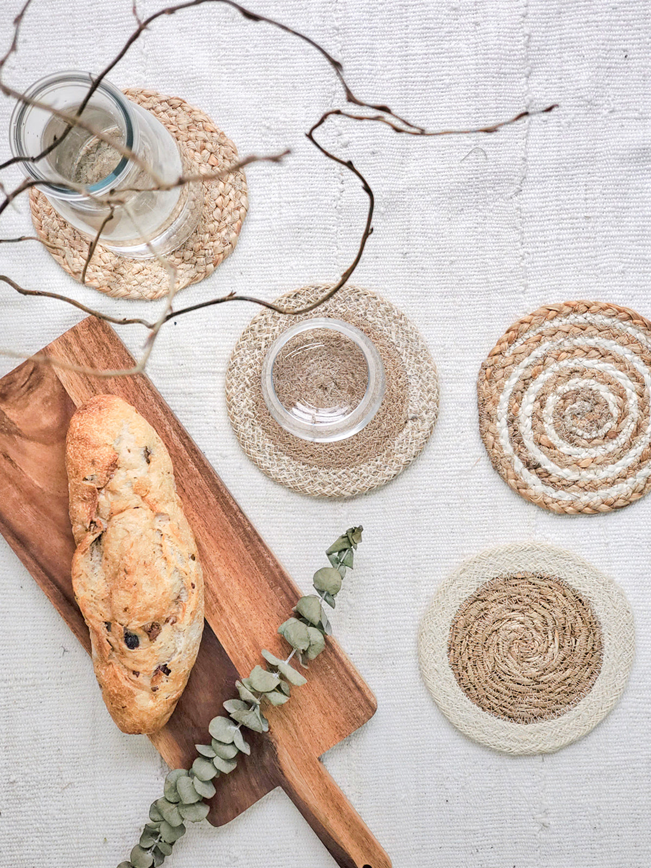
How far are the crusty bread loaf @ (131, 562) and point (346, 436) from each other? Looks like 8.1 inches.
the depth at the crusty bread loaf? The depth is 33.2 inches.
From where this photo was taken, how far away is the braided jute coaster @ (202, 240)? Around 36.4 inches.
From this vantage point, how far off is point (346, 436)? Depth: 35.8 inches.
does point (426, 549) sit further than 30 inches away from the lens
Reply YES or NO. YES
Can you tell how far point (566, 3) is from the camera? About 37.1 inches from the camera.
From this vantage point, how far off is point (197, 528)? Approximately 35.9 inches.
